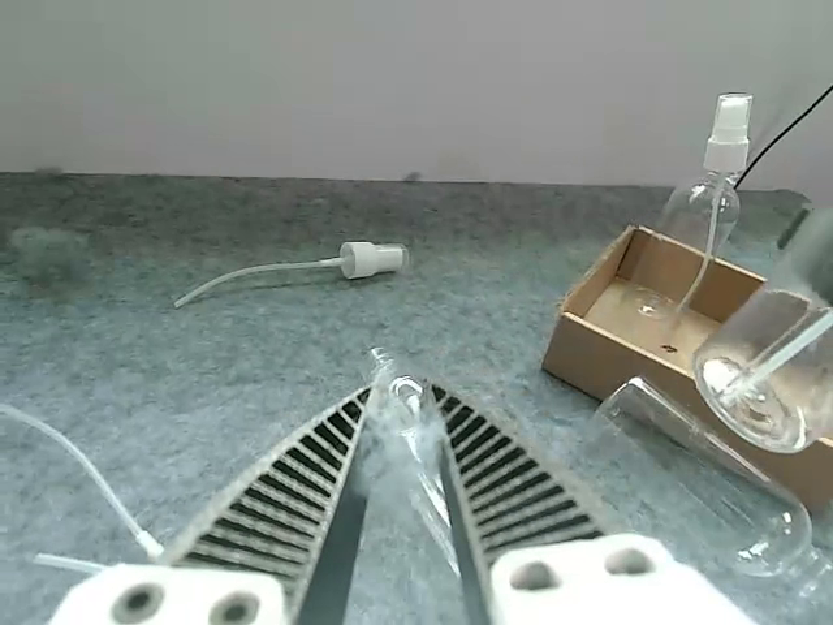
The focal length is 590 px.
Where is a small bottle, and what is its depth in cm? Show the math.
Location: (700, 211)
Opposite edges: (673, 193), (734, 224)
Span in the image = √((734 - 673)² + (224 - 193)²) = 68 px
True span ≈ 4.2 cm
Distance = focal length × true span / span in the image = 590 × 4.2 / 68 = 36.4 cm
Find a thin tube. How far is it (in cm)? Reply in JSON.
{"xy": [210, 285], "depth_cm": 33.8}
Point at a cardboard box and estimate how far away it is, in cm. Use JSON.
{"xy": [605, 344], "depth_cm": 30.9}
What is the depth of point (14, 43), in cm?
35.5
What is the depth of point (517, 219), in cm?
49.3
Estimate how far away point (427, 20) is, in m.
0.43
